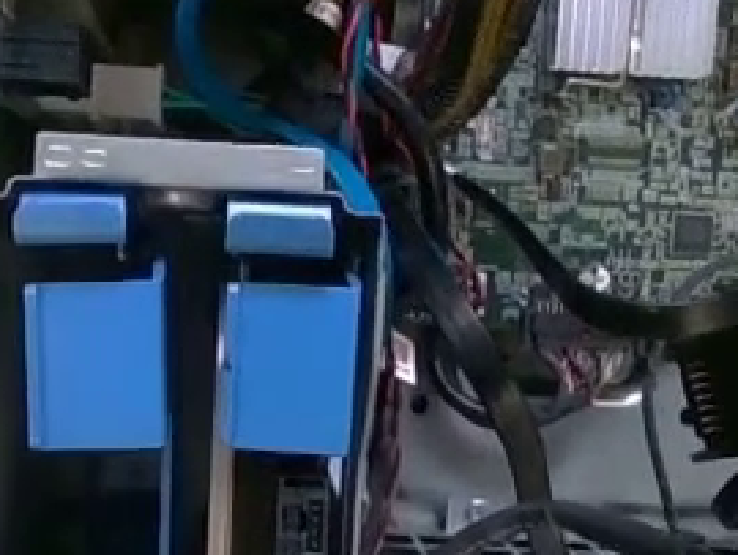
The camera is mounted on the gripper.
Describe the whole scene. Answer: This is a view into an opened electronic machine. On the left is a dark bay with bright blue plastic parts and a grey metal strip above them, while a green circuit board with silver heatsink fins fills the upper right. Black, blue and multicoloured cables run through the middle.
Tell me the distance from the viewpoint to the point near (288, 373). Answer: Approx. 16.7 centimetres
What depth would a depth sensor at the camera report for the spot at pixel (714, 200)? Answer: Approx. 31.7 centimetres
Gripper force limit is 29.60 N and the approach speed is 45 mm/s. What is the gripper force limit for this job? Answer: 29.60 N
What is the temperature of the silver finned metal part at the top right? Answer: Its temperature can't be told from the photo.
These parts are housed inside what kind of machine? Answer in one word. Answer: Computer
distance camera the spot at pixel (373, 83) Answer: Approx. 22.5 centimetres
